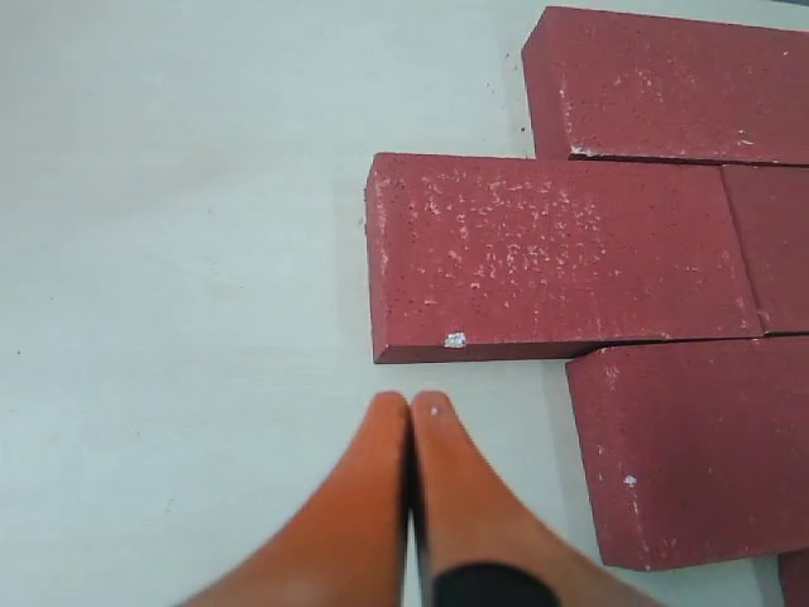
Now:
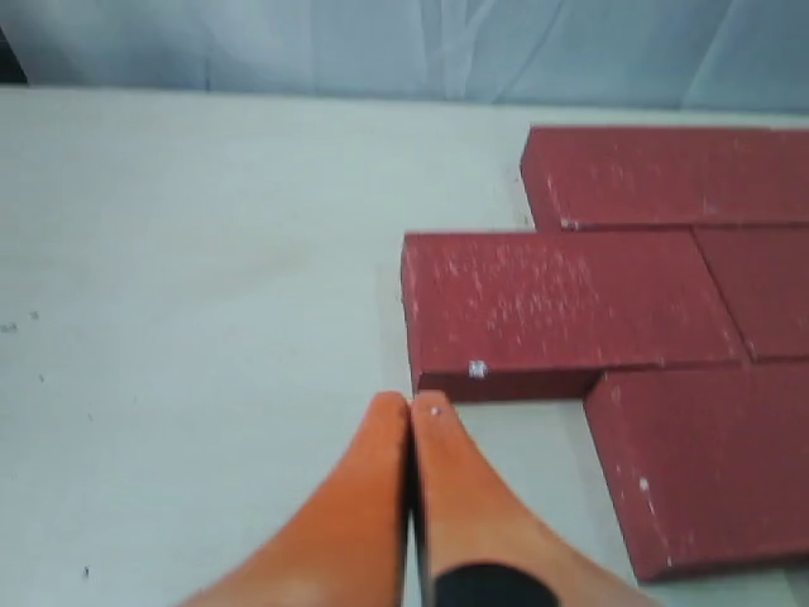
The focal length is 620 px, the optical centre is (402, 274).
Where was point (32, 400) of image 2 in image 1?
out of view
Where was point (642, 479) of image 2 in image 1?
[630, 476]
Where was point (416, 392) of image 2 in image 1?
[380, 360]
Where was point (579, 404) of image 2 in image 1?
[562, 364]
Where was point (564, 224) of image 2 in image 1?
[574, 151]
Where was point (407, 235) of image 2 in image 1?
[379, 156]
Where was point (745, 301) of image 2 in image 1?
[766, 262]
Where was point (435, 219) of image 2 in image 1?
[415, 122]
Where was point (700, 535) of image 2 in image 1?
[683, 543]
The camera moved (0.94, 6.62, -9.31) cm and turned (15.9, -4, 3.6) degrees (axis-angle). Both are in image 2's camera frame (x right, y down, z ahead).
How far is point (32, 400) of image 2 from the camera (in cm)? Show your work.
Match in image 1: out of view, so can't triangulate
Depth ≈ 42.9 cm
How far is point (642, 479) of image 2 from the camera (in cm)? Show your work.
Match in image 1: (630, 476)
Lens distortion: small
With the camera's turn undone = (630, 476) rotated by (-15.9, 4, -3.6) degrees = (739, 682)
Shift in y = 682 - 479 = 203 px
Pixels from centre = 682 - 274 = 408 px
Depth = (focal length * move down - pixels from centre * move ahead) / shift = (620 * 6.62 - 408 * (-9.31)) / 203 = (4104.4 - (-3798.48)) / 203 = 7902.88 / 203 = 38.9 cm
